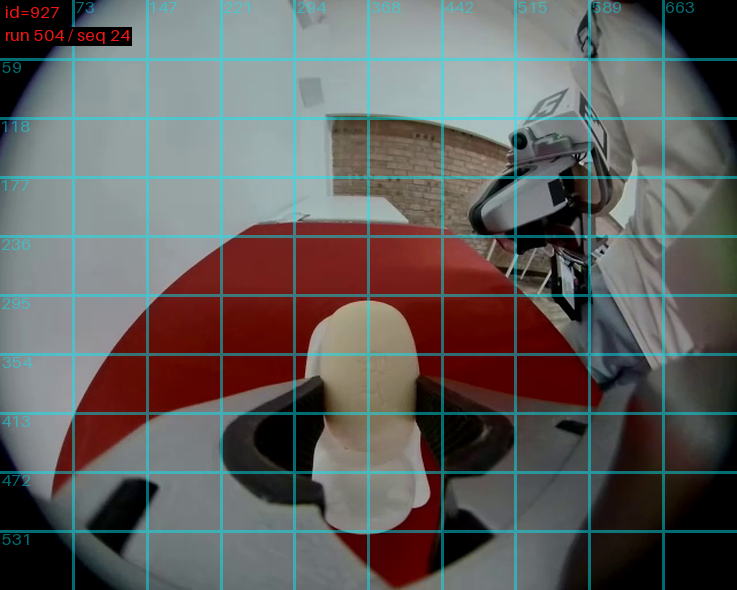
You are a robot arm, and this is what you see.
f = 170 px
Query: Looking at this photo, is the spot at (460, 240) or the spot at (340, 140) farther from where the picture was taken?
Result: the spot at (340, 140)
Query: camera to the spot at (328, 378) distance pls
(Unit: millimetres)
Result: approx. 86 mm
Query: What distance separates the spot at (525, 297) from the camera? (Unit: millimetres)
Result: approx. 296 mm
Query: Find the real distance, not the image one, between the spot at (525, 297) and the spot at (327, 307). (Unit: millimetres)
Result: approx. 397 mm
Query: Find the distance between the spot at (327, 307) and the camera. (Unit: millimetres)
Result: approx. 257 mm
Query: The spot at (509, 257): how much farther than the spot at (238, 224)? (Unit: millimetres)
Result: approx. 1441 mm
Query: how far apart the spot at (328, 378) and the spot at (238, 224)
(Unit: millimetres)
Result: approx. 715 mm
